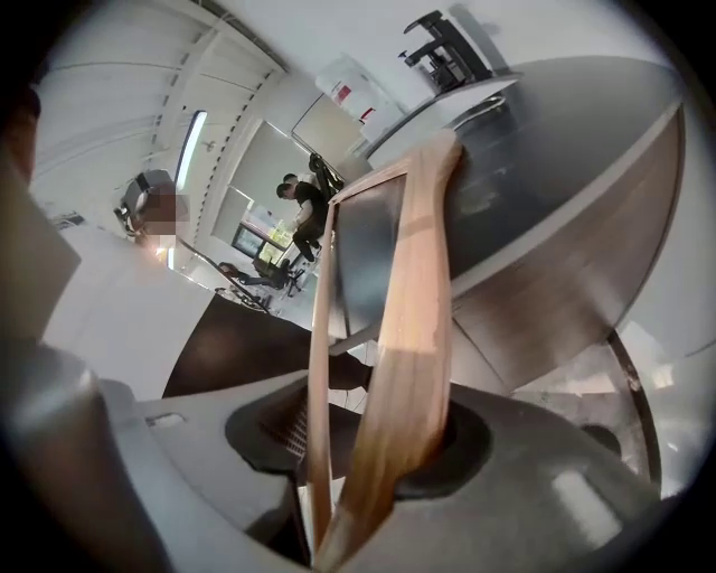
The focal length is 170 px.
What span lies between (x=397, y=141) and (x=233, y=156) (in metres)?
4.143

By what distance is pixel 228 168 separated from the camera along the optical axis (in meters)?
2.654

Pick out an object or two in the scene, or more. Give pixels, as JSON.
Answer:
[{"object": "hanger", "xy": [404, 335]}]

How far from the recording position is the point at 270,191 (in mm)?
3080

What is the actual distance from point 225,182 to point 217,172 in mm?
318

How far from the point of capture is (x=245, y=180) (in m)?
2.883

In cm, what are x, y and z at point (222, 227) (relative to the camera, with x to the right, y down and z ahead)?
(-354.8, -151.3, 354.3)

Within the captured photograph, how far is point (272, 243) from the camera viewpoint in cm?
384.8

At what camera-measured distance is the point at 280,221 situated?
3.519m

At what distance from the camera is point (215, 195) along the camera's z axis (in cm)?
294.3

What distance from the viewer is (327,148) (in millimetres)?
2535

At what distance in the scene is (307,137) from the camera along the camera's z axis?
7.874ft

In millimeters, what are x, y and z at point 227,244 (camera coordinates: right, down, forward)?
(-3438, -1088, 3705)
